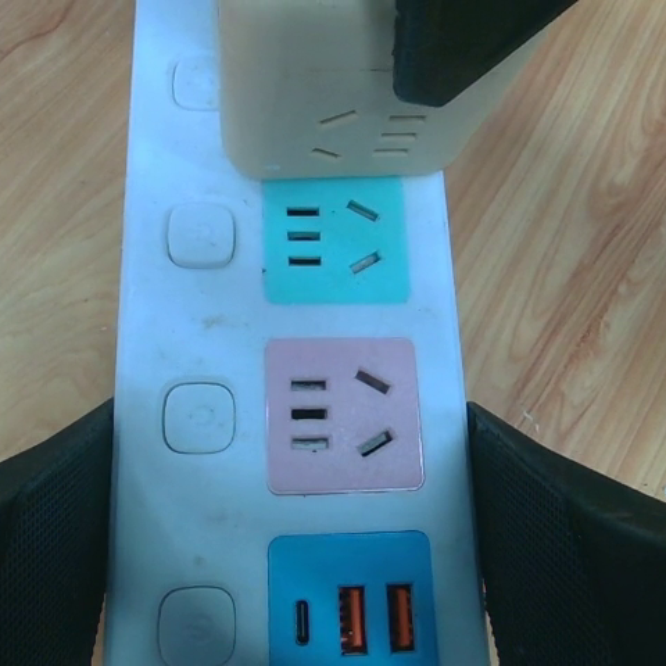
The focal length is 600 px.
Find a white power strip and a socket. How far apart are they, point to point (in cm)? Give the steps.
White power strip: at (269, 366), depth ≈ 13.2 cm
Socket: at (339, 382), depth ≈ 13.2 cm
Gap across the image ≈ 1.6 cm
Depth gap = 13.2 - 13.2 = 0.0 cm
Total distance = √(gap across the image² + depth gap²) = √(1.6² + 0.0²) = 1.6 cm
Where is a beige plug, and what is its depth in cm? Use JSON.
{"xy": [319, 124], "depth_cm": 12.0}
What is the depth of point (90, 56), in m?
0.184
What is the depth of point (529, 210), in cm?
18.3
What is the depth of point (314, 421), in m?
0.129
